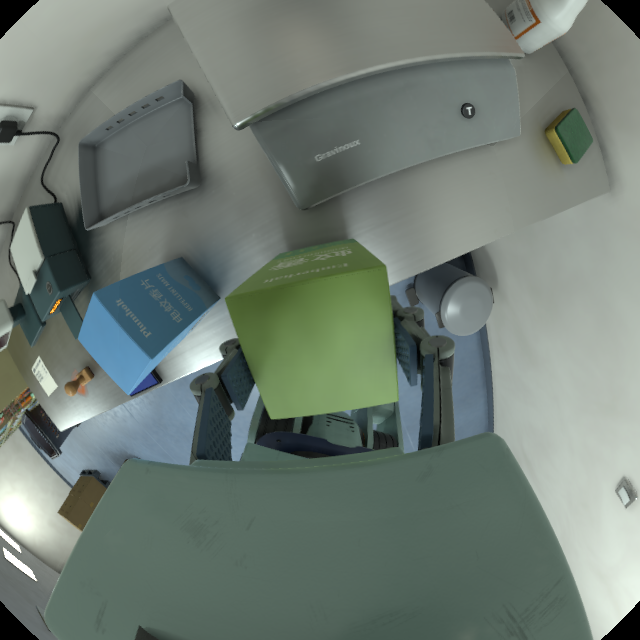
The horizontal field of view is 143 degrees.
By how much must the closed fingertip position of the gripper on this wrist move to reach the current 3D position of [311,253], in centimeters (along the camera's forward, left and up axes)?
(4.0, 0.8, 6.5)

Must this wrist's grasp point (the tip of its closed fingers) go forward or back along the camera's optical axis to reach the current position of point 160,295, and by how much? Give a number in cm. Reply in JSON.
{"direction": "forward", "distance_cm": 5.7}

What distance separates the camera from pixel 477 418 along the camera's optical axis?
1.591 metres

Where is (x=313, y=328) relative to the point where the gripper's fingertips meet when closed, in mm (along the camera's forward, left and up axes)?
(-40, 5, 5)

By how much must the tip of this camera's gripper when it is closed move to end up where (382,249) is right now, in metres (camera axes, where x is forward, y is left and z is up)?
(0.123, -0.074, 0.093)

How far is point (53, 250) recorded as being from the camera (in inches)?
9.35

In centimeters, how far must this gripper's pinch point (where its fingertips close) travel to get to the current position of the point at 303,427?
38.6

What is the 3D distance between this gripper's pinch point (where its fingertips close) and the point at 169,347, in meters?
0.166

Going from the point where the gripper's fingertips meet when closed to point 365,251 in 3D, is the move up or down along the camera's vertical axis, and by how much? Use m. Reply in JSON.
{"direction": "up", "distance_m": 0.054}

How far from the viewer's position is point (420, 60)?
125 millimetres

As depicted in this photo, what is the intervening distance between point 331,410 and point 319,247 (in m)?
0.155

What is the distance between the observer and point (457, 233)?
280 mm

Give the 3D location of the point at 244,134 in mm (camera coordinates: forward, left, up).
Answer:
(241, 90, 221)

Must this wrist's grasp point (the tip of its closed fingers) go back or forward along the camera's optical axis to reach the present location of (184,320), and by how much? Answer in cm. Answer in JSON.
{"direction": "forward", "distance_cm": 6.7}

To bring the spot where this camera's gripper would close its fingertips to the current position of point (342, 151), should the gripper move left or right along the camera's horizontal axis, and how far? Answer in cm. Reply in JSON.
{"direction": "right", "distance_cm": 1.9}

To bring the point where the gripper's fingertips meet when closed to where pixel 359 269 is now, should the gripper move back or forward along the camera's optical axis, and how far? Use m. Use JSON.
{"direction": "back", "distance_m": 0.051}

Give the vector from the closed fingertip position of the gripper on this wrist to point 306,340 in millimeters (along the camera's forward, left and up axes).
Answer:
(-37, 8, -2)

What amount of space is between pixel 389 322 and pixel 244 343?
0.078 meters

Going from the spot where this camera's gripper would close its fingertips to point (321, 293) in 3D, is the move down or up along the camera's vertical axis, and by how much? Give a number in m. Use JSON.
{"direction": "up", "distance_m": 0.022}

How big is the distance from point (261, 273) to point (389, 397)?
116 millimetres
